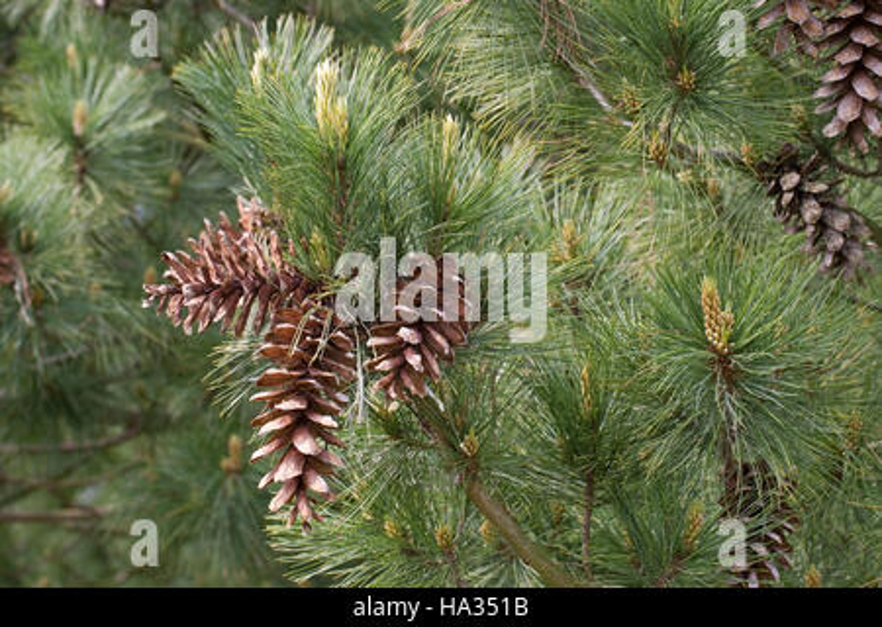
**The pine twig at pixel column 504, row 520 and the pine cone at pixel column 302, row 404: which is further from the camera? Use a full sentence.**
Of the pine twig at pixel column 504, row 520 and the pine cone at pixel column 302, row 404, the one sitting further away is the pine twig.

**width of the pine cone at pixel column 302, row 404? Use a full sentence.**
The pine cone at pixel column 302, row 404 is roughly 5.5 cm across.

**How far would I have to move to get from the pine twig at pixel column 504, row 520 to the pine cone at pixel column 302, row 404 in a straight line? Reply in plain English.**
Straight-line distance, the pine twig at pixel column 504, row 520 to the pine cone at pixel column 302, row 404: 22.9 cm.

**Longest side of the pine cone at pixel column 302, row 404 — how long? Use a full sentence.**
Taking its longest dimension, the pine cone at pixel column 302, row 404 measures about 13.5 cm.

